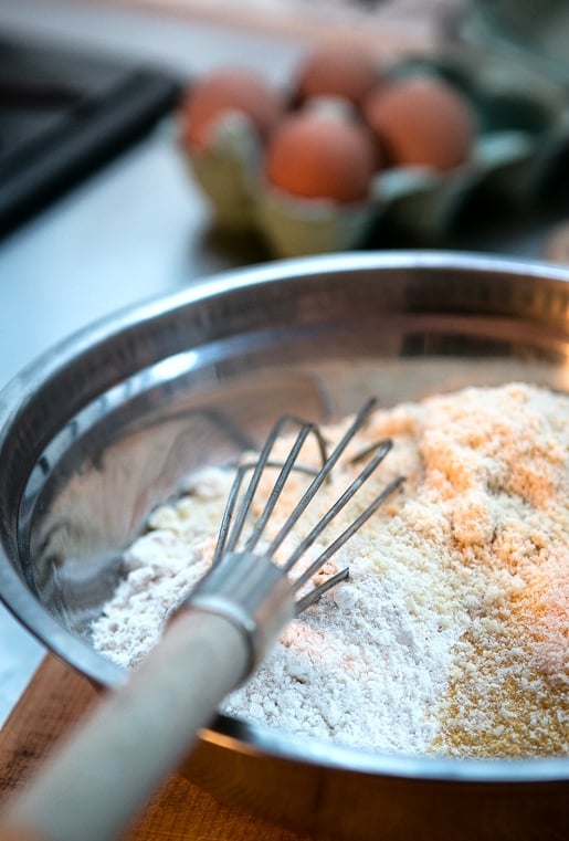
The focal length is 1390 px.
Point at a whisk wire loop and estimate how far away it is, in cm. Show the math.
Location: (319, 477)
Opposite edges: (269, 555), (375, 398)
Size in the image = √((375 − 269)² + (555 − 398)²) = 189 px
Physical size ≈ 5.3 cm
Distance = focal length × physical size ÷ size in the image = 1390 × 5.3 ÷ 189 = 39.0 cm
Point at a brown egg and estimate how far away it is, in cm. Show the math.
Location: (422, 123)
Opposite edges: (366, 100), (472, 143)
Size in the image = √((472 − 366)² + (143 − 100)²) = 114 px
Physical size ≈ 5.3 cm
Distance = focal length × physical size ÷ size in the image = 1390 × 5.3 ÷ 114 = 64.6 cm
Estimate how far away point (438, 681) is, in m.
0.379
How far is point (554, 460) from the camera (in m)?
0.430
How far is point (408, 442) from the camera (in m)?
0.460
